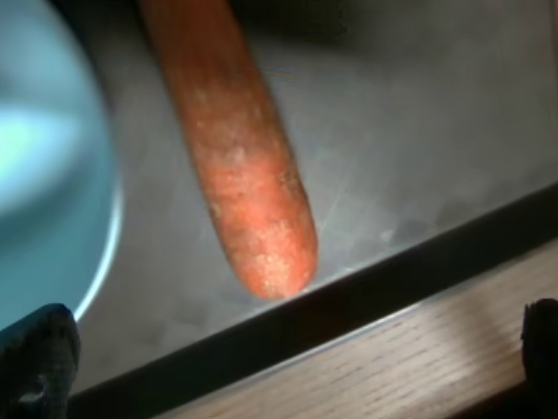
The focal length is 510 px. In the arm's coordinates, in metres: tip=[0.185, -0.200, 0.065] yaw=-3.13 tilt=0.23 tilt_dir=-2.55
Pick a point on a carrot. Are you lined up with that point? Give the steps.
Carrot: pixel (236, 139)
Spot straight below the gripper: (265, 223)
Offset right in the image ≈ -0.007 m
Offset up in the image ≈ 0.023 m
Image right, in the arm's axes = (cos(yaw), sin(yaw)) = (cos(-3.13), sin(-3.13)) = (-1.000, -0.012)
Image up, in the arm's axes = (-sin(yaw), cos(yaw)) = (0.012, -1.000)
Move = offset right · image right + offset up · image up = -0.007 · (-1.000, -0.012) + 0.023 · (0.012, -1.000) = (0.007, -0.023) m
Target = tip + move = (0.185, -0.200) + (0.007, -0.023) = (0.192, -0.223) m
Length of the move = √(0.007² + (-0.023)²) = 0.024 m
Lined up (within 0.02 m)? 0.024 ≥ 0.02, so no
